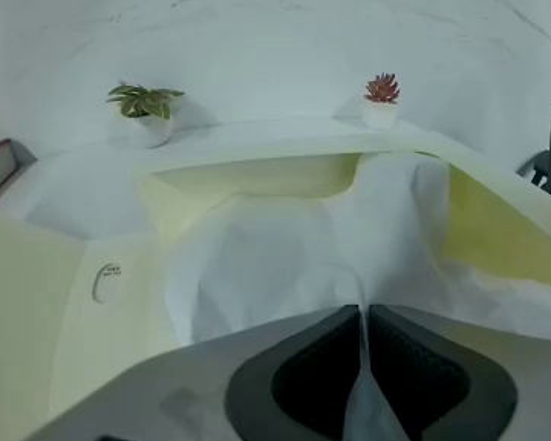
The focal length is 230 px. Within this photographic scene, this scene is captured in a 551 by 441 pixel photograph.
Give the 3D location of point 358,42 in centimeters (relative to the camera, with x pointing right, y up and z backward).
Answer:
(11.1, 28.0, -28.2)

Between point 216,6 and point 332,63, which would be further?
point 332,63

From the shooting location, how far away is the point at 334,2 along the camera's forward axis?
242mm

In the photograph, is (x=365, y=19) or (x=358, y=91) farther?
(x=358, y=91)

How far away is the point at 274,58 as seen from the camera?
293 mm

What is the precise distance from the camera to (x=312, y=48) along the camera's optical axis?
286 mm

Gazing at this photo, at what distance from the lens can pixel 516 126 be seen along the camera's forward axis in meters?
0.41

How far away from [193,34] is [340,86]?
0.758 ft

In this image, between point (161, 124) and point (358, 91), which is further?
point (358, 91)

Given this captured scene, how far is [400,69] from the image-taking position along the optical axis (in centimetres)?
31.4

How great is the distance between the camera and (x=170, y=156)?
0.28m

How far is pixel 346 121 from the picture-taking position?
1.132 ft

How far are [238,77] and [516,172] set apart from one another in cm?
100.4

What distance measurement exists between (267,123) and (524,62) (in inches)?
27.35

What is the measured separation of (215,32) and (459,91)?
1.602 feet

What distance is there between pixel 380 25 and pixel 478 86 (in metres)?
0.31

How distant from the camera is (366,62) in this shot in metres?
0.30

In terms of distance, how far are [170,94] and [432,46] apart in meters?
0.44

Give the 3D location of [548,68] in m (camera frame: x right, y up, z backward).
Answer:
(0.802, 0.476, -0.281)

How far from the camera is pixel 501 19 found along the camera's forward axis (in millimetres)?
223

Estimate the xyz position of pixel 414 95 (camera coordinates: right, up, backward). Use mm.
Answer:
(254, 244, -348)
